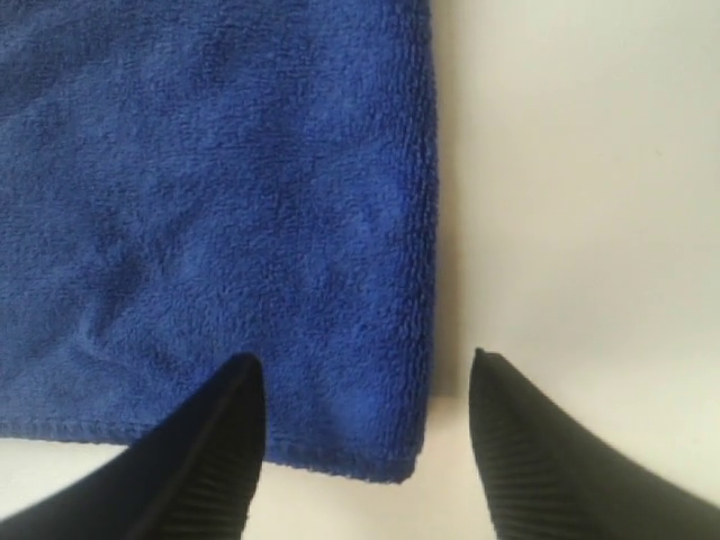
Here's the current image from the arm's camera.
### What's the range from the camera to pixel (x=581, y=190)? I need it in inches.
4.8 in

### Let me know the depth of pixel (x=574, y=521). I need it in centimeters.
6.6 cm

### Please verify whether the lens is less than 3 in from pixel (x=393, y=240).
No

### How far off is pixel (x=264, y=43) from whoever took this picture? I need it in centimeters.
12.7 cm

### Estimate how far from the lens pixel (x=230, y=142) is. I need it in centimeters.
13.2 cm

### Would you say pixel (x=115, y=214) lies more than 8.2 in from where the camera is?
No

